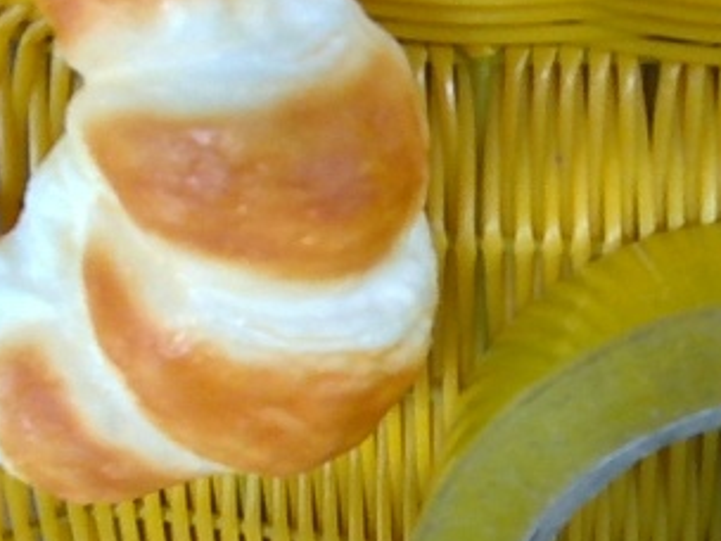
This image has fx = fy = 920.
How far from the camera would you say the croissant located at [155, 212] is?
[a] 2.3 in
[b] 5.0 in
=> [b] 5.0 in
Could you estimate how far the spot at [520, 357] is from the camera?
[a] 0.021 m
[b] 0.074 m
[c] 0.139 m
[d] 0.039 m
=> [c] 0.139 m
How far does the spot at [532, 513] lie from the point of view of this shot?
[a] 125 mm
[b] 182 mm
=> [a] 125 mm
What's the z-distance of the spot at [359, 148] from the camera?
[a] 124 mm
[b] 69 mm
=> [a] 124 mm
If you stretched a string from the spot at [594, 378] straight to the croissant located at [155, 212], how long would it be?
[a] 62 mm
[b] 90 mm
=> [a] 62 mm
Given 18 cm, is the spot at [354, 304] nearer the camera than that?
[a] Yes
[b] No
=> [a] Yes
